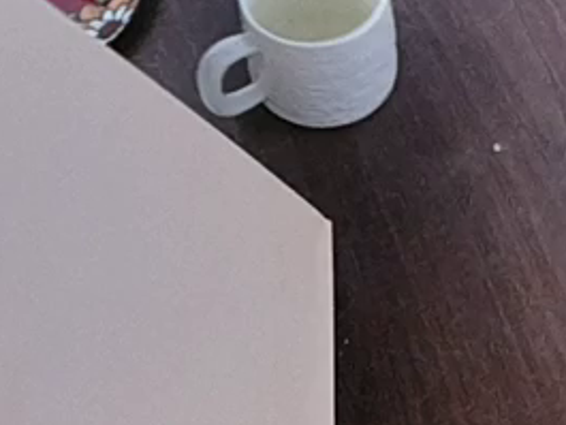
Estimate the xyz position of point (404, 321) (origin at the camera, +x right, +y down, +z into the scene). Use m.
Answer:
(0.072, 0.063, 0.421)

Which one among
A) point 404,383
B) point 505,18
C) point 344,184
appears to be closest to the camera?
point 404,383

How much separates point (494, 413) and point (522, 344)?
43 millimetres

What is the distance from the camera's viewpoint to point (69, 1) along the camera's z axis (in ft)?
1.79

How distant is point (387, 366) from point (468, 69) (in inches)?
8.31

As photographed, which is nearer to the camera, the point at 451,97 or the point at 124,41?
the point at 451,97

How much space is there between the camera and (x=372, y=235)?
1.459 feet

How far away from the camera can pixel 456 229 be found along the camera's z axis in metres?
0.44

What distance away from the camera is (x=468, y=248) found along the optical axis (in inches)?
17.09

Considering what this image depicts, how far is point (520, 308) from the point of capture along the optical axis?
416 millimetres

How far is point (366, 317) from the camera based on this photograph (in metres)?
0.42

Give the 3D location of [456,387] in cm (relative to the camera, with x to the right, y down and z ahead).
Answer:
(10.1, 9.9, 40.1)

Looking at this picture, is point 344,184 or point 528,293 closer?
point 528,293

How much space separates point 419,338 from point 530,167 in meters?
0.13

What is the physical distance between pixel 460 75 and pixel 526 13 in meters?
0.08

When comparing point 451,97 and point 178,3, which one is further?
point 178,3

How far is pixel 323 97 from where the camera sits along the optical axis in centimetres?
44.5

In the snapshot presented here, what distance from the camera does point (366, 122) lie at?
478 millimetres

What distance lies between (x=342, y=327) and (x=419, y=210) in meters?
0.09

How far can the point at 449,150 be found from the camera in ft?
1.52

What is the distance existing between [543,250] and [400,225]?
0.09 meters

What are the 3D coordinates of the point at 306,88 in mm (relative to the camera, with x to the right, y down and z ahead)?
(15, -75, 438)

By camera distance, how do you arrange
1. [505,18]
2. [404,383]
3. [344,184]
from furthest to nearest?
[505,18], [344,184], [404,383]
